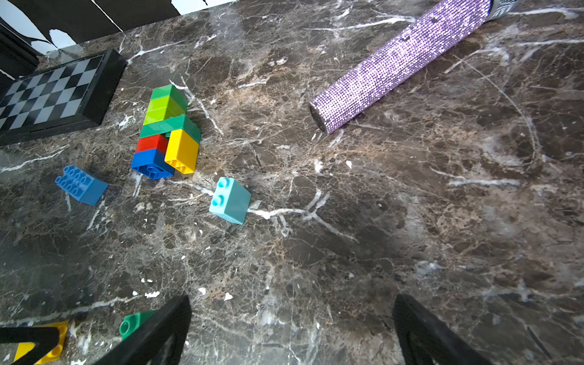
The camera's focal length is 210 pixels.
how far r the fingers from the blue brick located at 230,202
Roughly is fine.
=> About 110 millimeters.
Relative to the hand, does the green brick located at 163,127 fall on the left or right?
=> Left.
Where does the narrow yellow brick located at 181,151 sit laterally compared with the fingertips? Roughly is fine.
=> 126 millimeters to the left.
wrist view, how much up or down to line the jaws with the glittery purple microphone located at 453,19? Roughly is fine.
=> 133 millimeters up.
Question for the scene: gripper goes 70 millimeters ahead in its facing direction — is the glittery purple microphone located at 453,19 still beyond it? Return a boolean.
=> True
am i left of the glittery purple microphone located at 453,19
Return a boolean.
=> True
